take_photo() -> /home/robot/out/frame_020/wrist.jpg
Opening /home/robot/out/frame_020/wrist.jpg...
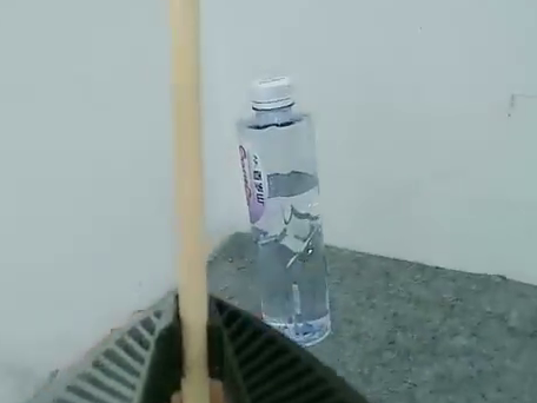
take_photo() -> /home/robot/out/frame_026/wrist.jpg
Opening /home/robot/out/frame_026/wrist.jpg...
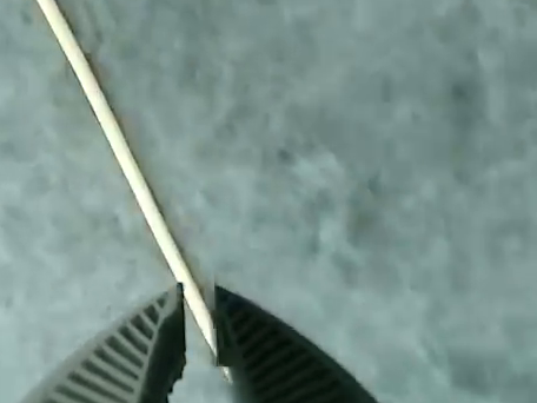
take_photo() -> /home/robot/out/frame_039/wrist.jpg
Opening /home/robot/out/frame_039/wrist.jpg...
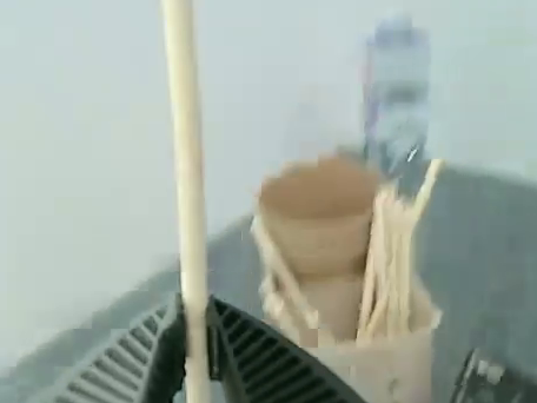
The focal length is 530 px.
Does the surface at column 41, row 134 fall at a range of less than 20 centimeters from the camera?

No

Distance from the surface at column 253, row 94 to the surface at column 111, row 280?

26.5 centimeters

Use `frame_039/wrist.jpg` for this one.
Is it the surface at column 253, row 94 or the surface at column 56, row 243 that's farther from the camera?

The surface at column 253, row 94

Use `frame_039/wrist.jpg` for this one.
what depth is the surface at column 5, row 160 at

44.6 centimeters

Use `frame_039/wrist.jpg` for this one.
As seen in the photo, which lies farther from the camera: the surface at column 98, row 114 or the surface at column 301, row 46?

The surface at column 301, row 46

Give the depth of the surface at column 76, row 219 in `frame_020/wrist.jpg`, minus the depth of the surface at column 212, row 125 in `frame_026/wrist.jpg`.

32.5 centimeters

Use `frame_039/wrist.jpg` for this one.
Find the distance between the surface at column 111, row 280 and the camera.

57.4 centimeters

